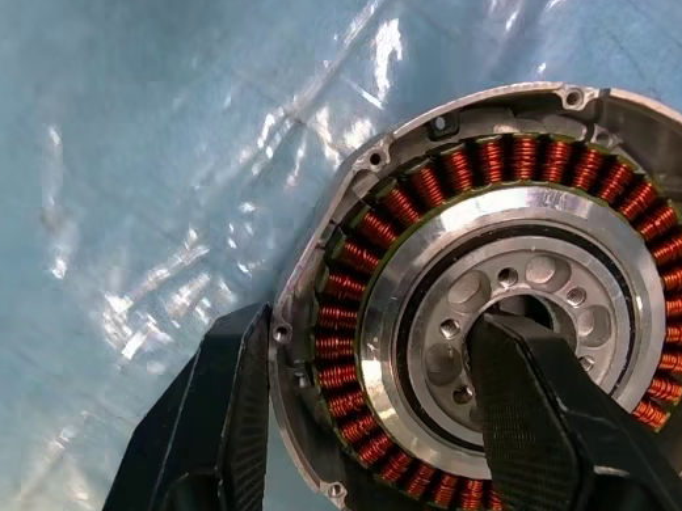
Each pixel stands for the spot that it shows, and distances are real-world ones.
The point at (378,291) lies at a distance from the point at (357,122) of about 5 cm.
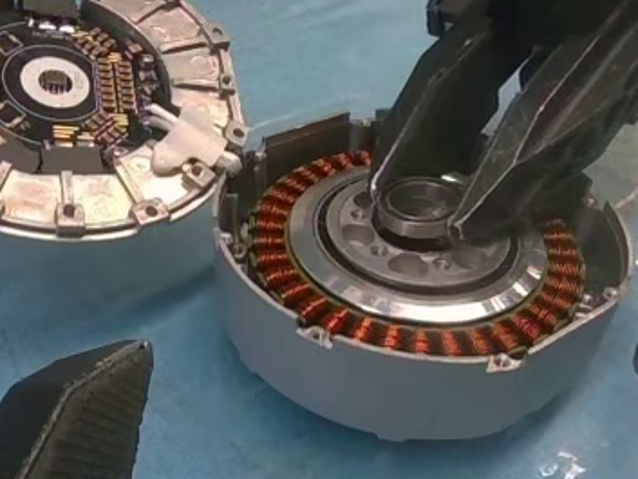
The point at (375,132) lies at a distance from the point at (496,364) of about 9 cm.
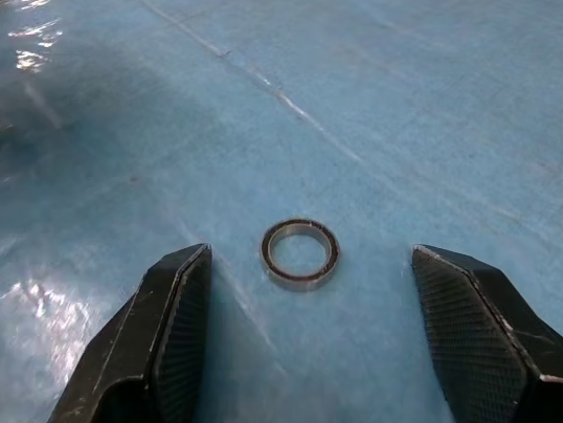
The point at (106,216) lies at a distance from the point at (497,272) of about 10 cm.
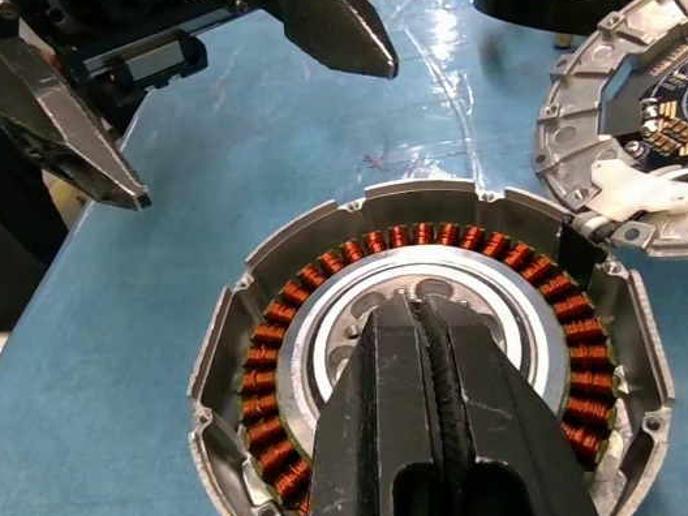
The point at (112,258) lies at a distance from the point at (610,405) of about 17 cm.
